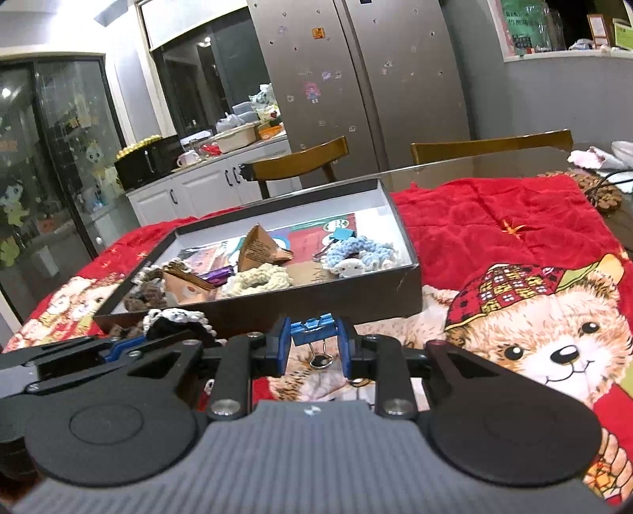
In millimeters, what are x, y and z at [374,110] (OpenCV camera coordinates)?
(292, -678, 1286)

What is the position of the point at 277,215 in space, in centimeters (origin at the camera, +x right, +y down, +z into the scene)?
(-4.9, -4.9, 40.5)

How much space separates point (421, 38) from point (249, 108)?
4.297 feet

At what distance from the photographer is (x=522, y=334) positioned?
0.149 m

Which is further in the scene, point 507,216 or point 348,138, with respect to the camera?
point 348,138

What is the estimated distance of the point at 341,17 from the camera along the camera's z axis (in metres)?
1.068

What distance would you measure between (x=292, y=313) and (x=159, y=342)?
96mm

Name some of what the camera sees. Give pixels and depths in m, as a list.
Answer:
- blue binder clip (314, 331): 0.128 m

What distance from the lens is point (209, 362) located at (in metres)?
0.086

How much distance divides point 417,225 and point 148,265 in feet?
1.156

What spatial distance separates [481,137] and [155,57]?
2.526 metres

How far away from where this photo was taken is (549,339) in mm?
134

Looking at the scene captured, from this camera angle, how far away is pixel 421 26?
3.447 ft

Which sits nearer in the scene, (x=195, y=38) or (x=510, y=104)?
(x=510, y=104)

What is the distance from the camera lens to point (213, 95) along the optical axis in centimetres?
204.2

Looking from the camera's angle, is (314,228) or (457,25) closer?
(314,228)

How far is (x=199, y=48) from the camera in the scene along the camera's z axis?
72.50 inches

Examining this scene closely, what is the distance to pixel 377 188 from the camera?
0.377 metres
